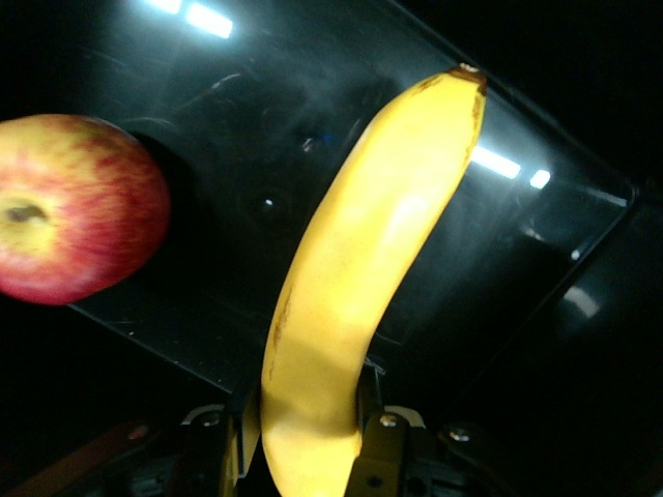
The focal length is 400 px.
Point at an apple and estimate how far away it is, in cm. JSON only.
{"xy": [73, 206], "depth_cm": 13.8}
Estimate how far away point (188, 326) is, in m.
0.22
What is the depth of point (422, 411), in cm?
23.7
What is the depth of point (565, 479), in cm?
16.3
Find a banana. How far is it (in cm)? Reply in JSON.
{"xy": [352, 291], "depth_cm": 13.0}
